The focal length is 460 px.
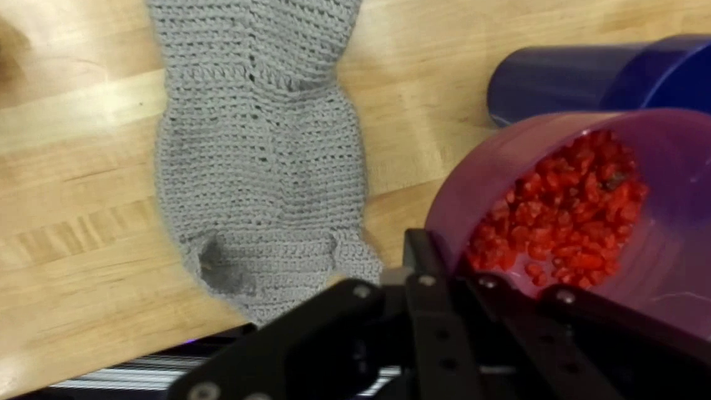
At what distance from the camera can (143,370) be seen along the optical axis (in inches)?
18.06

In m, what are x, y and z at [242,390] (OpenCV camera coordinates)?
(-0.021, 0.035, 0.083)

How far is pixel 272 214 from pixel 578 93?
0.207 meters

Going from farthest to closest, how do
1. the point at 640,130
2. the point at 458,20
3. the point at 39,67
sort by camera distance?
1. the point at 458,20
2. the point at 39,67
3. the point at 640,130

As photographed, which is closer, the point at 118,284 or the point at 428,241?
the point at 428,241

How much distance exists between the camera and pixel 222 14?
27.4cm

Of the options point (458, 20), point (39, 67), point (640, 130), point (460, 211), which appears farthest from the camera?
point (458, 20)

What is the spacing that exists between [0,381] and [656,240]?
17.27 inches

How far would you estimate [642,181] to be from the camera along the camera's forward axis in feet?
0.634

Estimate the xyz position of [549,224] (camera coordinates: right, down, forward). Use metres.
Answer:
(0.081, 0.010, 0.192)

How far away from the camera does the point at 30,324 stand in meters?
0.332

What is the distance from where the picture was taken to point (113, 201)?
0.315m

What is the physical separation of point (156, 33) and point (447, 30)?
0.629 feet

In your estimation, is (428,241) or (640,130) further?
(640,130)

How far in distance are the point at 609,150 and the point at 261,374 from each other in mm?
161

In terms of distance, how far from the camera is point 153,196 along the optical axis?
12.65 inches

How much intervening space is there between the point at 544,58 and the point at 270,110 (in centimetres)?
17.9

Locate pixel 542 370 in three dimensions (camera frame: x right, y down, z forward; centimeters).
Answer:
(3.5, 3.1, 8.5)

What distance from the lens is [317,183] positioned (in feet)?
1.064

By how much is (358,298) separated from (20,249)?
306mm

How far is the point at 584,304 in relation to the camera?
11.5cm

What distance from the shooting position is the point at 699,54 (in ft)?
0.727
